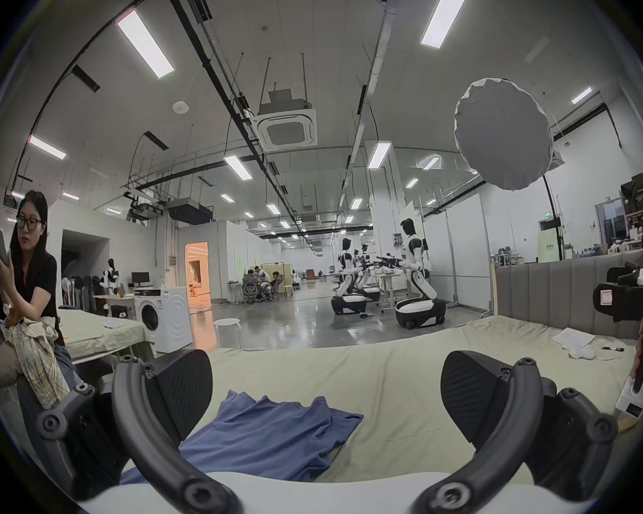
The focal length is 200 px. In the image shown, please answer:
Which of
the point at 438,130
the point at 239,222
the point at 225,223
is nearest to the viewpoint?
the point at 438,130

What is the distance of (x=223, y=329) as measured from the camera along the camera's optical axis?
1961 millimetres

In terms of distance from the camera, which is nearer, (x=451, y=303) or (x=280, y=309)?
(x=451, y=303)

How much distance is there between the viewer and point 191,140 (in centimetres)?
499.0

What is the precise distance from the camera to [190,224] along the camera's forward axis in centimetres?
726.3

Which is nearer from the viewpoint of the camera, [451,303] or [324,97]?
[451,303]

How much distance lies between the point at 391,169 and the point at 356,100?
283.1cm

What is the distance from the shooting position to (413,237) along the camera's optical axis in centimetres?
270.8

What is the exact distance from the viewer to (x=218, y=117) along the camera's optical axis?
434.9cm

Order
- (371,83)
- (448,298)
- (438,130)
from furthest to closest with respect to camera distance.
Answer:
1. (438,130)
2. (448,298)
3. (371,83)

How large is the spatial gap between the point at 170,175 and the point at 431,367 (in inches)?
253.60

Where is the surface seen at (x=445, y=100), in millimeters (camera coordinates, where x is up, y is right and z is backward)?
(4481, 3529, -3986)

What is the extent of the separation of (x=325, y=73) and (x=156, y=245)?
8.00 m

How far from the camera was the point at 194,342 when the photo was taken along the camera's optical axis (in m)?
2.66

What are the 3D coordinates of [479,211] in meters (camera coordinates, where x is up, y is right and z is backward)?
(0.656, 2.313, -2.368)

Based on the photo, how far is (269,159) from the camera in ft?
23.52

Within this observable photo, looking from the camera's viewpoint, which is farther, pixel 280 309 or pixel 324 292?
pixel 324 292

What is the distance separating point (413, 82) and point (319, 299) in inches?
277.54

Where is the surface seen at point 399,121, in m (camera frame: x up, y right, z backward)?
(4.314, 2.458, -5.274)

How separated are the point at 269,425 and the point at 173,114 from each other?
669.8 cm

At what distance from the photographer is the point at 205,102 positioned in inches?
145.64

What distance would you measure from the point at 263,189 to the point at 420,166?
6749mm

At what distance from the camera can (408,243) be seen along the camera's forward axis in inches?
106.95
